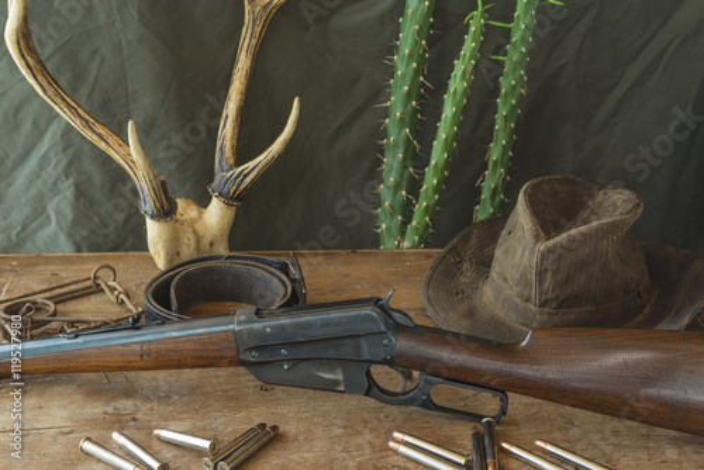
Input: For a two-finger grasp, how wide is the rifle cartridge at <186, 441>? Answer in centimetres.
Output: 1.3 cm
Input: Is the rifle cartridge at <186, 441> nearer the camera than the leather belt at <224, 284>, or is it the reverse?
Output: the rifle cartridge
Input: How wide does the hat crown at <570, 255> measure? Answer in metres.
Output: 0.174 m
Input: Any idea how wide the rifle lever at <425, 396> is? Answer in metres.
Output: 0.036 m
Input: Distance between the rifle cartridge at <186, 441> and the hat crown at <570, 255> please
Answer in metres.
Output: 0.478 m
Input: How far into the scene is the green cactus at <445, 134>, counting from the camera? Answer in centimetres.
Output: 151.0 cm
